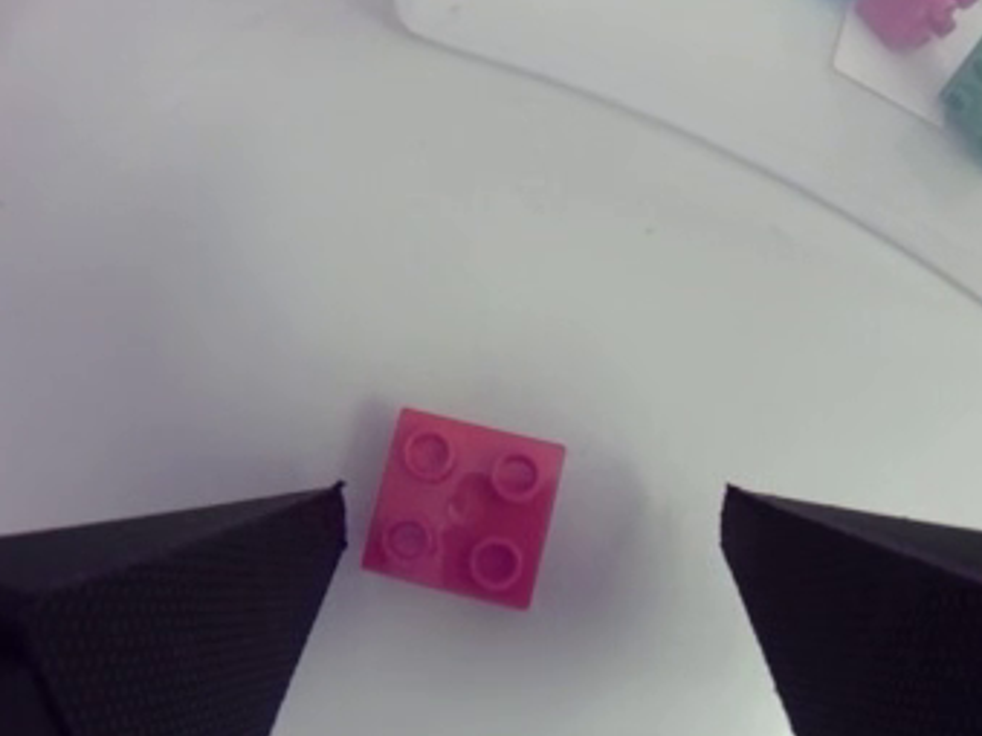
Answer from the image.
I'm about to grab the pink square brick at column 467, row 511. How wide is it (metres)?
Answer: About 0.032 m
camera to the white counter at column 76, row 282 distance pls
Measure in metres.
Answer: About 0.144 m
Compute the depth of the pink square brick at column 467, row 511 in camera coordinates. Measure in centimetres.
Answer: About 11.5 cm
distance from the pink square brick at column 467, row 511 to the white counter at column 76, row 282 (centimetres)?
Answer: About 12.3 cm
